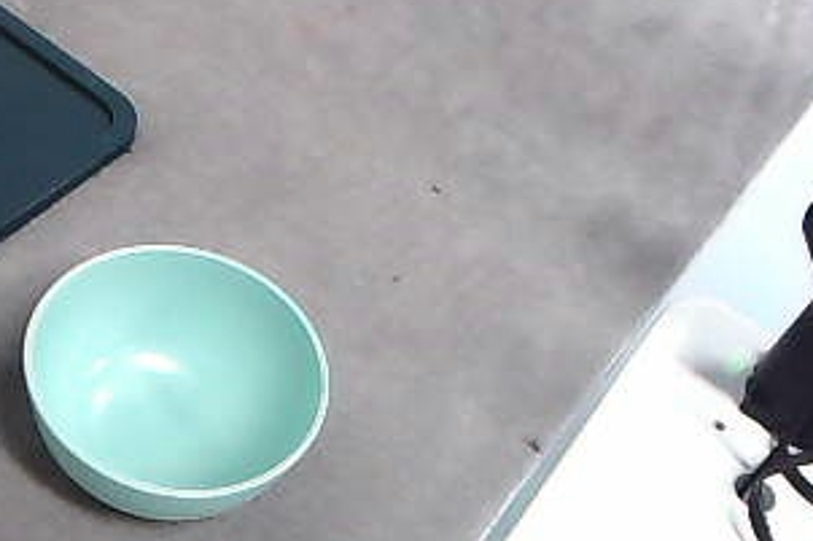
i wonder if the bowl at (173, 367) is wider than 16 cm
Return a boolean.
False
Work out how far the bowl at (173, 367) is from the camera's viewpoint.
52.3 cm.
